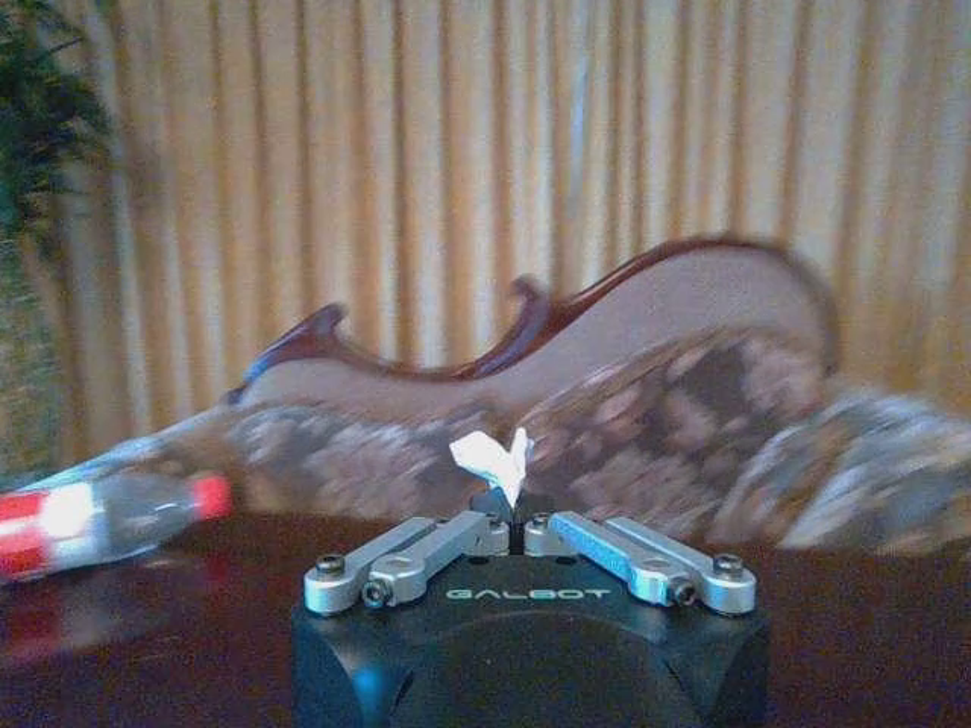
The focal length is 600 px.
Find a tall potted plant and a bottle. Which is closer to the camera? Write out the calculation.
Tall potted plant: pixel (52, 112), depth: about 167.8 cm
Bottle: pixel (106, 519), depth: about 42.1 cm
Comparison: 42.1 < 167.8
Answer: bottle
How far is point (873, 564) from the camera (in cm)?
42.9
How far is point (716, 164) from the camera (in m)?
2.010
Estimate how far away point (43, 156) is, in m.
1.763
